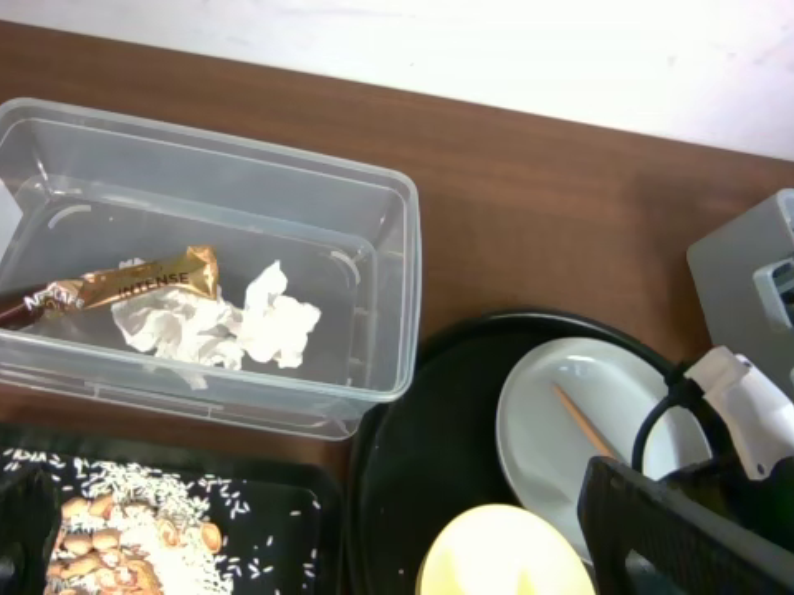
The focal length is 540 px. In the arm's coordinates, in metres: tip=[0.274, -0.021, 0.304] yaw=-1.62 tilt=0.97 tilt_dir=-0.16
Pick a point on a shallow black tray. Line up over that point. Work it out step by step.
Shallow black tray: pixel (280, 486)
Where the gripper would land: (245, 567)
Gap right in the picture ≈ 0.021 m
Gap up in the picture ≈ 0.054 m
Picture right, in the arm's axes = (cos(yaw), sin(yaw)) = (cos(-1.62), sin(-1.62)) = (-0.049, -0.999)
Picture up, in the arm's axes = (-sin(yaw), cos(yaw)) = (0.999, -0.049)
Move = gap right * picture right + gap up * picture up = 0.021 * (-0.049, -0.999) + 0.054 * (0.999, -0.049) = (0.053, -0.024) m
Goal = tip + move = (0.274, -0.021) + (0.053, -0.024) = (0.327, -0.045) m
Distance to move = sqrt(0.053^2 + (-0.024)^2) = 0.058 m
Lined up to begin with (within 0.02 m)? 0.058 >= 0.02, so no
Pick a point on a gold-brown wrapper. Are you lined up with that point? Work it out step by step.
Gold-brown wrapper: pixel (187, 271)
Where the gripper would land: (245, 567)
Gap right in the picture ≈ -0.061 m
Gap up in the picture ≈ 0.197 m
Picture right, in the arm's axes = (cos(yaw), sin(yaw)) = (cos(-1.62), sin(-1.62)) = (-0.049, -0.999)
Picture up, in the arm's axes = (-sin(yaw), cos(yaw)) = (0.999, -0.049)
Move = gap right * picture right + gap up * picture up = -0.061 * (-0.049, -0.999) + 0.197 * (0.999, -0.049) = (0.200, 0.051) m
Goal = tip + move = (0.274, -0.021) + (0.200, 0.051) = (0.474, 0.030) m
Distance to move = sqrt(0.200^2 + 0.051^2) = 0.206 m
Lined up (within 0.02 m)? 0.206 >= 0.02, so no
